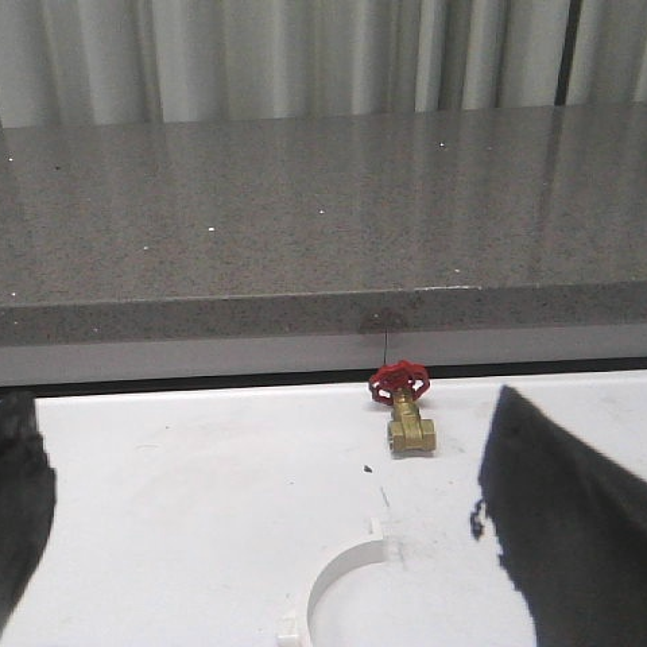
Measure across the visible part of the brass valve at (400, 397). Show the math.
Physical size ~ 7.2 cm
Edge pixels: (397, 363), (407, 451)
Size in pixels = sqrt((407 - 397)**2 + (451 - 363)**2) = 89 px
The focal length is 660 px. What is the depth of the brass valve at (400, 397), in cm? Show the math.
Depth = focal length * physical size / size in pixels = 660 * 7.2 / 89 = 53.4 cm
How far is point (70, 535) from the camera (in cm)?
46.5
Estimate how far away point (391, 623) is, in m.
0.397
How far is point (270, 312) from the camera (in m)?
0.575
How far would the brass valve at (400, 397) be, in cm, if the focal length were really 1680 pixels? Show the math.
Depth = focal length * physical size / size in pixels = 1680 * 7.2 / 89 = 135.9 cm
